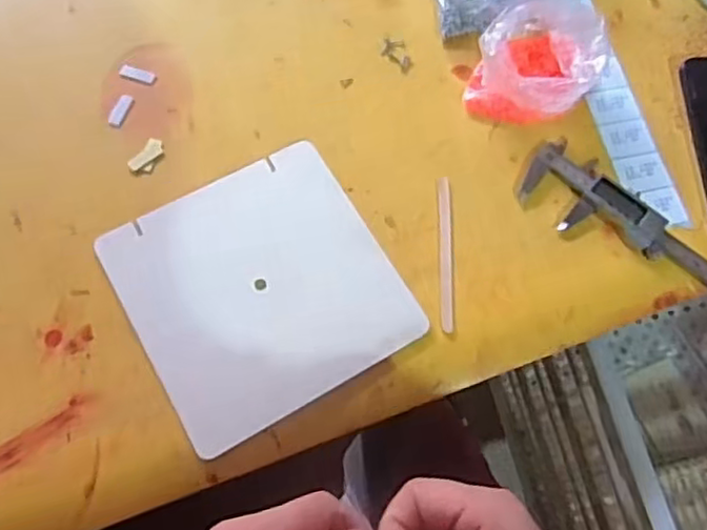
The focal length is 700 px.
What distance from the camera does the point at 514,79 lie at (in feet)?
1.780

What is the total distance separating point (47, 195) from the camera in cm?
51.7

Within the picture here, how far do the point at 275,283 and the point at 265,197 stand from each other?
7.0 centimetres

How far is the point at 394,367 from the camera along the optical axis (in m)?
0.489

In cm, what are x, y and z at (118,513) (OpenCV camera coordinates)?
(-15.0, 15.9, 44.8)

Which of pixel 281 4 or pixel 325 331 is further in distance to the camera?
pixel 281 4

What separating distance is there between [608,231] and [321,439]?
10.36 inches

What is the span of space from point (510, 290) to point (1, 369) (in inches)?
14.04

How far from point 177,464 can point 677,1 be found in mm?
572

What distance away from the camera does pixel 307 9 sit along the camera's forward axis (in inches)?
23.47

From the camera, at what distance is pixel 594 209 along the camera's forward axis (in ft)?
1.744

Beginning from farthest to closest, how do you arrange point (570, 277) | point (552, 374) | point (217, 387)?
point (552, 374) → point (570, 277) → point (217, 387)

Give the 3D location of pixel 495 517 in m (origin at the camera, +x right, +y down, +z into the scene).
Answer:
(0.069, 0.123, 0.342)

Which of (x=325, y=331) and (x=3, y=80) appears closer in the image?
(x=325, y=331)

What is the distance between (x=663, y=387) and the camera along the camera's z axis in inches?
35.66

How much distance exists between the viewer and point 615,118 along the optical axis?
0.572 m

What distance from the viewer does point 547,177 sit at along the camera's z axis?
0.543 m

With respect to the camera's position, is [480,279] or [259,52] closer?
[480,279]

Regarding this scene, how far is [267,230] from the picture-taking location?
1.685 ft

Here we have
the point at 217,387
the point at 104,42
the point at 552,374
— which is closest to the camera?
the point at 217,387

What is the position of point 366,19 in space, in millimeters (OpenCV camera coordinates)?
(11, -208, 593)

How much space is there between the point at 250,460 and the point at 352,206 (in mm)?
195

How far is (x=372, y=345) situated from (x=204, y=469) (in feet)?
0.450
